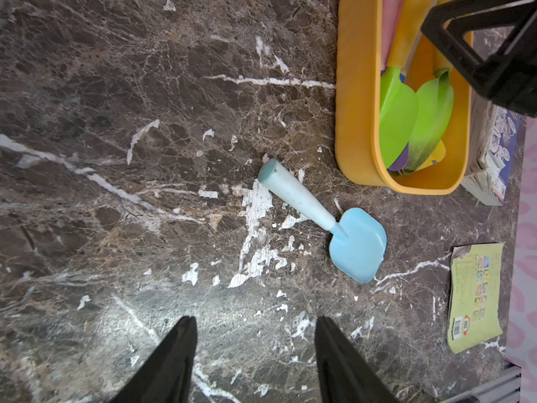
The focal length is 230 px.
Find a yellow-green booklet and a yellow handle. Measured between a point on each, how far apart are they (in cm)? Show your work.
Yellow-green booklet: pixel (474, 323), depth ≈ 42.0 cm
Yellow handle: pixel (409, 17), depth ≈ 22.8 cm
Gap across the image ≈ 46.3 cm
Depth gap = 42.0 − 22.8 = 19.2 cm
Distance = √(gap across the image² + depth gap²) = √(46.3² + 19.2²) = 50.1 cm
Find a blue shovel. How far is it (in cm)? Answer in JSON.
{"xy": [357, 244], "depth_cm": 27.0}
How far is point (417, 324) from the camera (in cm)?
34.9
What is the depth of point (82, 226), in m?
0.17
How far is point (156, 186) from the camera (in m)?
0.19
